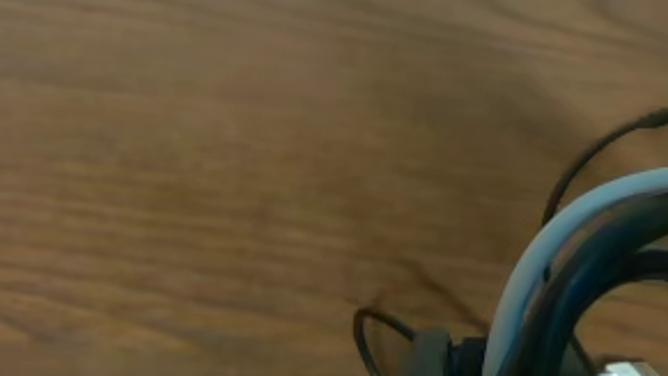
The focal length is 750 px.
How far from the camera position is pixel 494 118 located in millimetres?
442

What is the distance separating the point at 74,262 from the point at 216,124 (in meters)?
0.100

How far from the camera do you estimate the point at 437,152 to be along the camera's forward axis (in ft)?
1.419

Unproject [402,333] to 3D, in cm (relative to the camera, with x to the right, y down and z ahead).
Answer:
(3.6, 7.3, 38.7)

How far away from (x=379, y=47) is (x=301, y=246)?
0.138m

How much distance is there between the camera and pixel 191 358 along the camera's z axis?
1.269ft

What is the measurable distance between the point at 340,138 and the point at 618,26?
20.5 cm

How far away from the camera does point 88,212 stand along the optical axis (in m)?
0.422

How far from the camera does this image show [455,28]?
47.3 centimetres

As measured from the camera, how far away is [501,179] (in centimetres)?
42.4

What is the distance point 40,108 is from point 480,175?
247mm

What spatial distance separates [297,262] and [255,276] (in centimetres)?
2.1

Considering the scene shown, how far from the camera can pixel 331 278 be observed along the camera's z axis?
1.318ft

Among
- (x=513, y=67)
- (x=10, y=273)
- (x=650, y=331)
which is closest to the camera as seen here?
(x=650, y=331)

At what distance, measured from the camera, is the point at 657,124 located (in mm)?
437

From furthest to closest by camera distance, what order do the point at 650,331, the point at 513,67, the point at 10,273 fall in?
the point at 513,67 > the point at 10,273 > the point at 650,331

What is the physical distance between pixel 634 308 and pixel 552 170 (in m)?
0.091

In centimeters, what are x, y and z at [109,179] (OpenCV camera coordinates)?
(-11.6, -0.6, 43.0)

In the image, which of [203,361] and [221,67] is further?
[221,67]

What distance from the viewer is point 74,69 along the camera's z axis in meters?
0.461

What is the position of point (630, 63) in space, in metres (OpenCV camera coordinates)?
(0.193, -0.081, 0.459)

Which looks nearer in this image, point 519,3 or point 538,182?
point 538,182
